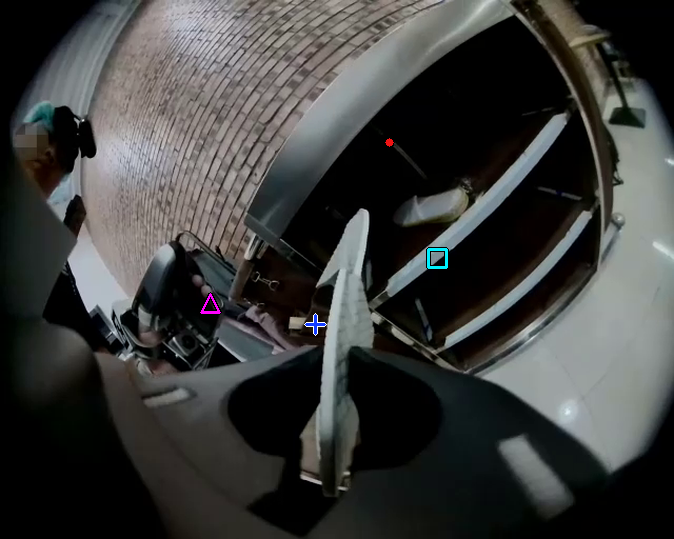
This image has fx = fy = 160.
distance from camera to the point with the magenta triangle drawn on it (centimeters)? about 16.4 cm
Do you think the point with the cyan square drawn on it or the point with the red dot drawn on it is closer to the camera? the point with the cyan square drawn on it
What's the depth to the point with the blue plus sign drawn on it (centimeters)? about 34.4 cm
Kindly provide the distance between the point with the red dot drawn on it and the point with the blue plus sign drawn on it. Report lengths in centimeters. about 66.8 cm
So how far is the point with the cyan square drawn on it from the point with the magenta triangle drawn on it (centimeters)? about 37.3 cm
